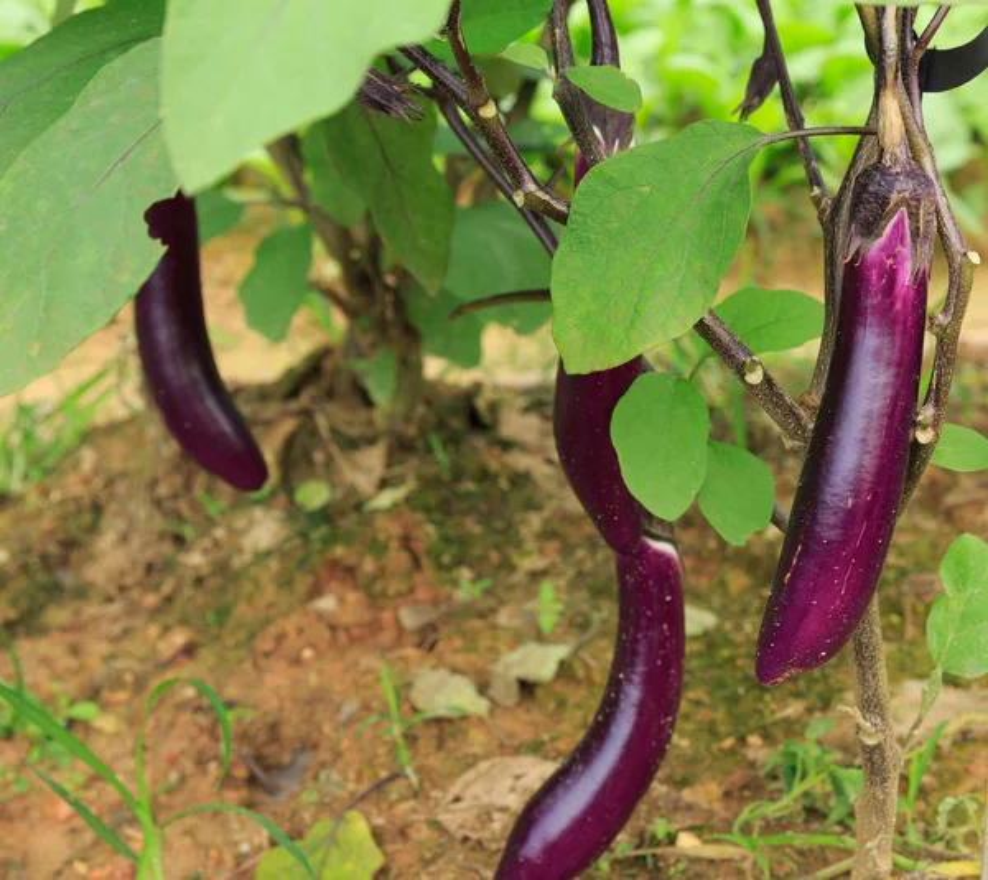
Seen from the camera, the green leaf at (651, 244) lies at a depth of seventy-eight centimetres.
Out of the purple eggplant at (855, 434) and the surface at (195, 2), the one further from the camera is the purple eggplant at (855, 434).
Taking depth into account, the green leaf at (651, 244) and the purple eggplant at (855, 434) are twelve centimetres apart.
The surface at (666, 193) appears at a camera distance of seventy-eight centimetres.
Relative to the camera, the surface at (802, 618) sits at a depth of seventy-six centimetres.
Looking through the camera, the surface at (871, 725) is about ninety-two centimetres away.
